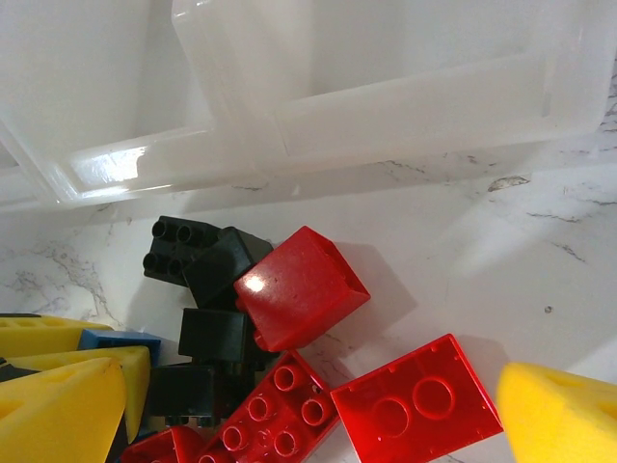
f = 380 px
- If y grows downward from the top of the photo, does the smooth-faced red brick at (301,287) have a bigger y than the studded red brick at (280,415)?
- no
- Taking the top-left corner as the origin, which would have the maximum y pixel coordinate, the smooth-faced red brick at (301,287) or the studded red brick at (280,415)?
- the studded red brick
